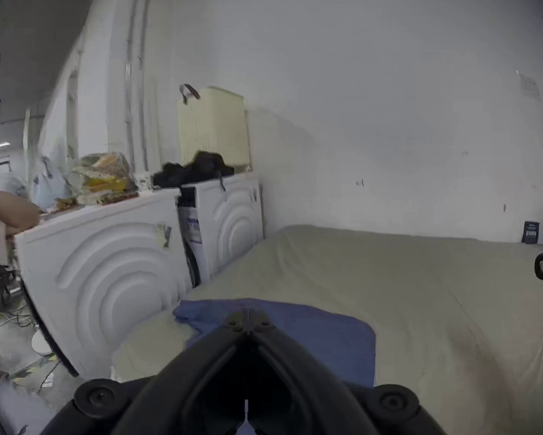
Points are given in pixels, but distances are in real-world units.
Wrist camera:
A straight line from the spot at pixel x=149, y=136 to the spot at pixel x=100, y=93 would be 53 cm long.
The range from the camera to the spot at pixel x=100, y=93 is 101 cm.
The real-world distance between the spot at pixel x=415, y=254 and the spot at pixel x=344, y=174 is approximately 59 cm.
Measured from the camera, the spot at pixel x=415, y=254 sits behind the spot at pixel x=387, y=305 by 29 cm.
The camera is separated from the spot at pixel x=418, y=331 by 40 cm.
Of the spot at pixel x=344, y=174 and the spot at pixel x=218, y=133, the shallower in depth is the spot at pixel x=218, y=133.
